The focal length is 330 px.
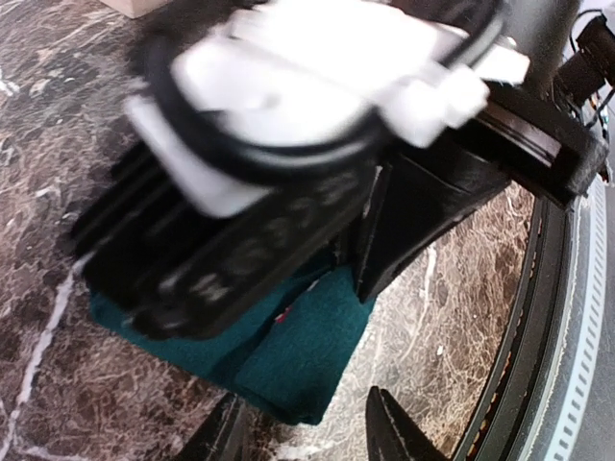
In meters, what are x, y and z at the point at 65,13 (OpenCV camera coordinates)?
(-0.187, -0.174, 0.177)

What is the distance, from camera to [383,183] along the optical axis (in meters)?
0.087

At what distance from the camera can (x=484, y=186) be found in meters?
0.072

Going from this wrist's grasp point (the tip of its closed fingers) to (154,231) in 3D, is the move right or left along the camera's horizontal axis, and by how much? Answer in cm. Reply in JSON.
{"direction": "left", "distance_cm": 2.1}

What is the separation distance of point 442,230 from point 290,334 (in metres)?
0.066

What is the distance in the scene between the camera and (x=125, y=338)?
0.385ft

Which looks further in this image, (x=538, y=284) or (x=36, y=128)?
(x=538, y=284)

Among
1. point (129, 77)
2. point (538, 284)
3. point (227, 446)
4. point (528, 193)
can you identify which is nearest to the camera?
point (227, 446)

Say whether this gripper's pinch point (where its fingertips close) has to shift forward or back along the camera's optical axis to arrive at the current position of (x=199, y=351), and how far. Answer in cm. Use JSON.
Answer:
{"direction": "forward", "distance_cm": 3.3}

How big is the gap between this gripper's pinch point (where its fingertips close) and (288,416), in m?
0.020

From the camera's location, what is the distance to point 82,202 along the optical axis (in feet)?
0.453

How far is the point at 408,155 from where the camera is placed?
7.6 cm

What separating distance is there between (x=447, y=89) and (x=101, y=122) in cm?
18.1

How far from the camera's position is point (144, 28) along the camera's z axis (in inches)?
7.37

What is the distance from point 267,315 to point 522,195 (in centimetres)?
22.2

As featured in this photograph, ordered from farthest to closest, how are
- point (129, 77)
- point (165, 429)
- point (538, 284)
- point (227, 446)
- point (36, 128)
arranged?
1. point (538, 284)
2. point (129, 77)
3. point (36, 128)
4. point (165, 429)
5. point (227, 446)

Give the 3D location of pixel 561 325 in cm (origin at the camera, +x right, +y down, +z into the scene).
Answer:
(19.8, 7.0, 18.8)

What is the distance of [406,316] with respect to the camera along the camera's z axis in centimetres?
16.2

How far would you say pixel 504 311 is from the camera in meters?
0.180

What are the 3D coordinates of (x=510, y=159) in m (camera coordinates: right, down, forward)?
(0.049, -0.017, 0.065)

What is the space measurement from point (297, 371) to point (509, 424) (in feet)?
0.512

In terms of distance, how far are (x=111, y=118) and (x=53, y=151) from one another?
3.8 centimetres

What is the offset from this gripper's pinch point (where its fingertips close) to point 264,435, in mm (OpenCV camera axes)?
(-17, 37, 34)

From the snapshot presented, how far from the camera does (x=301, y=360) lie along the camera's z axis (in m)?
0.112

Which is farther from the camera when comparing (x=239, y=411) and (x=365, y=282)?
(x=365, y=282)

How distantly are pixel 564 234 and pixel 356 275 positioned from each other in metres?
0.235

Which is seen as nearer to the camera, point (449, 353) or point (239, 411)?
point (239, 411)
